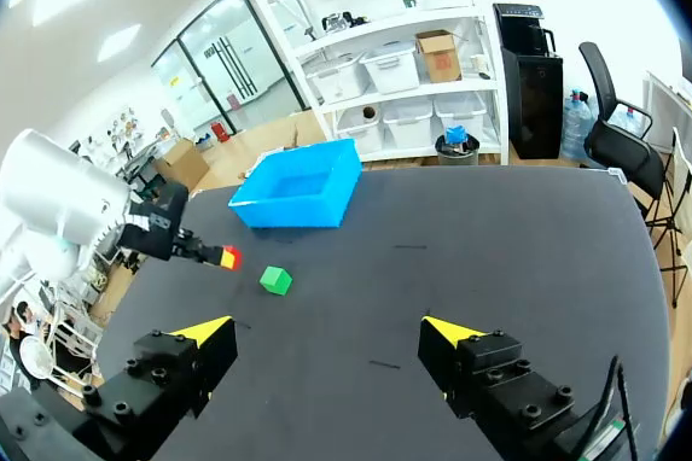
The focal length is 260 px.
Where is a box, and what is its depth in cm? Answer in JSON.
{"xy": [297, 198], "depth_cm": 39.2}
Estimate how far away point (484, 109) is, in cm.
115.6
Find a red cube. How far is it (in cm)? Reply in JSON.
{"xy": [230, 257], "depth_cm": 35.3}
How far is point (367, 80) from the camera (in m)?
1.339
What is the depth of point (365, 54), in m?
1.241
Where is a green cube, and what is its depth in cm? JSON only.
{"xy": [277, 278], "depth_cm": 35.2}
